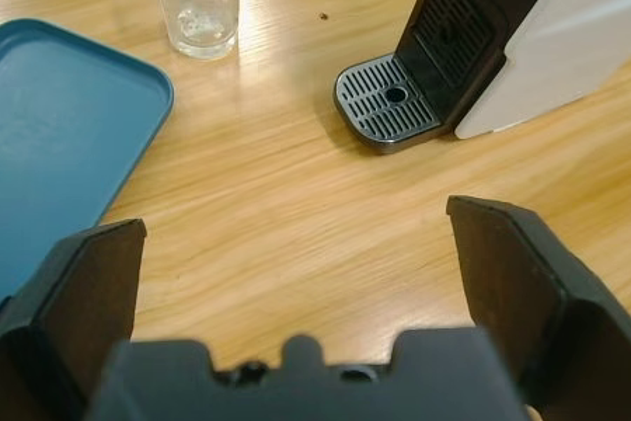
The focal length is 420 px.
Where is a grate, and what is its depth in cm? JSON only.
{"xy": [453, 34], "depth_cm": 30.8}
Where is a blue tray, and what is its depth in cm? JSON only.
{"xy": [25, 143], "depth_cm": 33.4}
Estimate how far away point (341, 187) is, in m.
0.356
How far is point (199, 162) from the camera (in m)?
0.348
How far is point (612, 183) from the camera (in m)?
0.391
